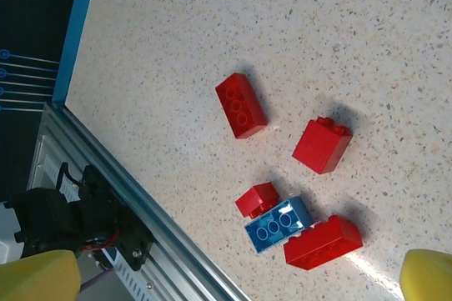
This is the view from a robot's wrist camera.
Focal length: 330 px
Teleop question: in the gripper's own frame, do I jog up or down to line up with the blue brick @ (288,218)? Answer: Down
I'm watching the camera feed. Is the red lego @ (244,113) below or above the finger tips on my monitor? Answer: Above
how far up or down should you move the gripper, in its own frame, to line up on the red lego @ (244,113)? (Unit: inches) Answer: Down: 2.0 inches
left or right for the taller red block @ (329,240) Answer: Right
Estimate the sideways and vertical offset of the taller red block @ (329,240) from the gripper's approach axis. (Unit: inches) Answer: Right: 3.1 inches / down: 4.8 inches
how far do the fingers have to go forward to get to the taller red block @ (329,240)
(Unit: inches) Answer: ~5.6 inches
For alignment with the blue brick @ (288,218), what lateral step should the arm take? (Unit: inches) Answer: Right: 2.0 inches
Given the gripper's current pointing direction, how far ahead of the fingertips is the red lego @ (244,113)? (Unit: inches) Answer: ~9.9 inches
